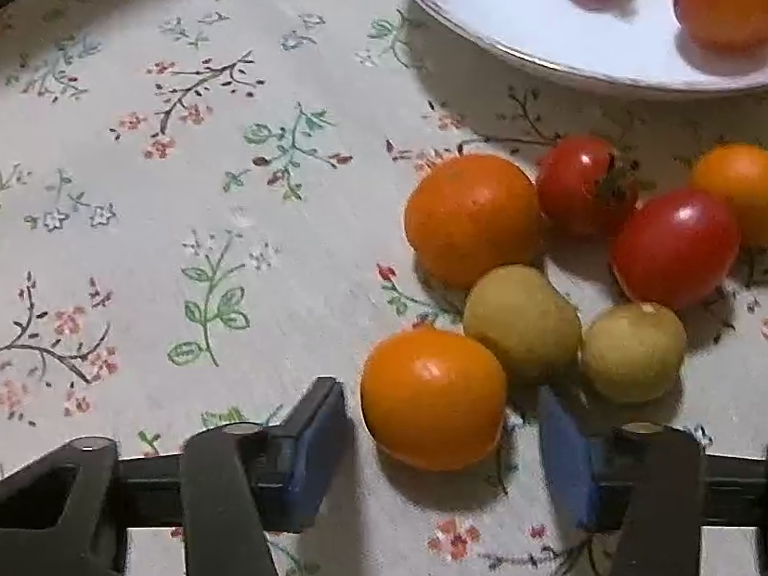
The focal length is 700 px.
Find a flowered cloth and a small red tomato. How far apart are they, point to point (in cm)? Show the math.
Flowered cloth: pixel (125, 210), depth ≈ 20.8 cm
Small red tomato: pixel (672, 252), depth ≈ 16.6 cm
Difference in the image plane ≈ 16.0 cm
Depth difference = 20.8 - 16.6 = 4.2 cm
Distance = √(difference in the image plane² + depth difference²) = √(16.0² + 4.2²) = 16.5 cm
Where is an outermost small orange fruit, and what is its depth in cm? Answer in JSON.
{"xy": [755, 181], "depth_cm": 17.5}
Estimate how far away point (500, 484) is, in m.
0.16
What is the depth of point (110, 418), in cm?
16.6
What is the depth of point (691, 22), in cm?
22.0
